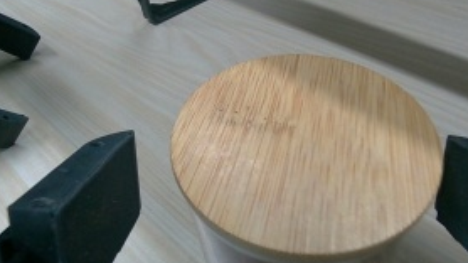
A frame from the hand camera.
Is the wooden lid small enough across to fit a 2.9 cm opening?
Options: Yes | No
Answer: No
